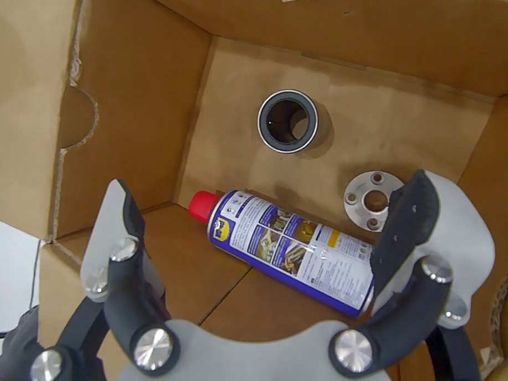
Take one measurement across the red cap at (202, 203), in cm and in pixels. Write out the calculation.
True span ≈ 3.0 cm
Opposite edges: (195, 218), (209, 192)
Span in the image = √((209 - 195)² + (218 - 192)²) = 30 px
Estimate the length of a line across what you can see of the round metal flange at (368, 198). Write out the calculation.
True span ≈ 5.5 cm
Opposite edges: (356, 225), (381, 171)
Span in the image = √((381 - 356)² + (225 - 171)²) = 60 px
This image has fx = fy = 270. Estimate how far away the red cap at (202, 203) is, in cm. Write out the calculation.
Depth = focal length × true span / span in the image = 270 × 3.0 / 30 = 27.0 cm
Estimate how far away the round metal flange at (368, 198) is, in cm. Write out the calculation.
Depth = focal length × true span / span in the image = 270 × 5.5 / 60 = 24.8 cm
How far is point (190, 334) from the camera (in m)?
0.061
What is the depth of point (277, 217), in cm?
24.9
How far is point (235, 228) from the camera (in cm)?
24.7
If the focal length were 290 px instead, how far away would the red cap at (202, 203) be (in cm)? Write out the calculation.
Depth = focal length × true span / span in the image = 290 × 3.0 / 30 = 29.0 cm
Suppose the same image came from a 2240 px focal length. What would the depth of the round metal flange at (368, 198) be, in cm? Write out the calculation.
Depth = focal length × true span / span in the image = 2240 × 5.5 / 60 = 205.3 cm
